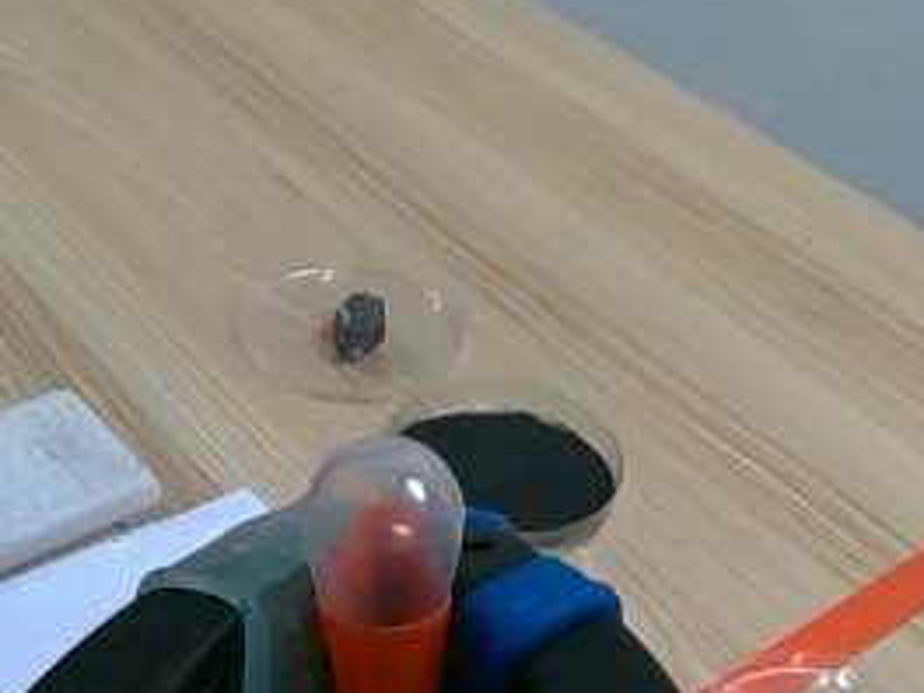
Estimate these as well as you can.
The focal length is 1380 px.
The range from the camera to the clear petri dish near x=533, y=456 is 0.525 meters.
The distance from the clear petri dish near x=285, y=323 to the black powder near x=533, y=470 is 0.132 meters.
